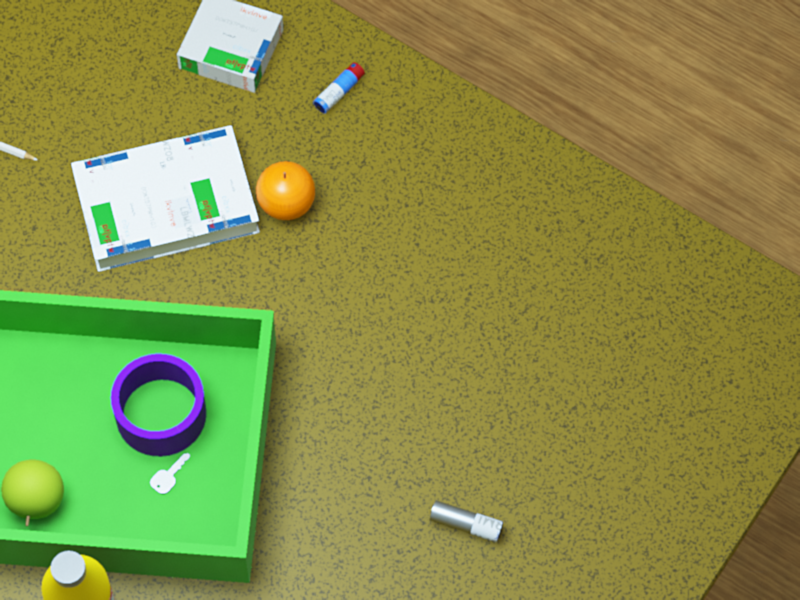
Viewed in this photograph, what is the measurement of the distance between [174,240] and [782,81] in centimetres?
136.1

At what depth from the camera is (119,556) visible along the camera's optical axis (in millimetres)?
2122

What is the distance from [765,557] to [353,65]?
1.026 m

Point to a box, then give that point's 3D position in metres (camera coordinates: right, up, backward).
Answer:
(230, 43), at (-0.184, 0.278, -2.400)

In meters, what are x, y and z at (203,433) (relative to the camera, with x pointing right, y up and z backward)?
(-0.198, -0.134, -2.230)

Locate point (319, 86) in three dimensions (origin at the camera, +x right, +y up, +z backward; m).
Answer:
(-0.088, 0.232, -2.412)

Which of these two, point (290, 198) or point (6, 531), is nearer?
point (6, 531)

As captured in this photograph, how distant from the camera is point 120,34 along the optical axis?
2.438 metres

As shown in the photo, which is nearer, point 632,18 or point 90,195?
point 90,195

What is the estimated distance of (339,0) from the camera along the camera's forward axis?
3.408 metres

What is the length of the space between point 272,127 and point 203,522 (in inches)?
17.97

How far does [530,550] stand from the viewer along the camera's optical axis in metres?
2.183

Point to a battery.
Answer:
[339, 87]

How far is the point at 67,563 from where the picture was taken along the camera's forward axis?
198.3 cm

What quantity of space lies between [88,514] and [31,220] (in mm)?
339

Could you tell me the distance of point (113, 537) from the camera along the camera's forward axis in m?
2.104

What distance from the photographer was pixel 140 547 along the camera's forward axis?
210.0 centimetres

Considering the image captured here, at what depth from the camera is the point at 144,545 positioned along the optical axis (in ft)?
6.893

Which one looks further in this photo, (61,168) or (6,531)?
(61,168)
